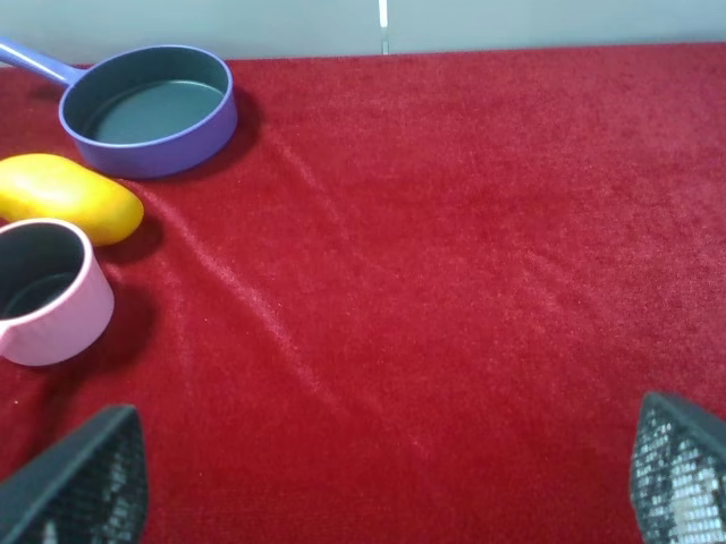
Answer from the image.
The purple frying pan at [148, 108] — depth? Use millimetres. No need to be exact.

628 millimeters

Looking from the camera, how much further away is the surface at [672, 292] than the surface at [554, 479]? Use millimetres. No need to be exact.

78 millimeters

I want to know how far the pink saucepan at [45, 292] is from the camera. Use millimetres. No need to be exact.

487 millimeters

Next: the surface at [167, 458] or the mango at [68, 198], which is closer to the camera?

the surface at [167, 458]

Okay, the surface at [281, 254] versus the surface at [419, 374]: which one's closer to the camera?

the surface at [419, 374]

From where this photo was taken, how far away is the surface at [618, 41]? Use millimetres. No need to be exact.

669 millimeters

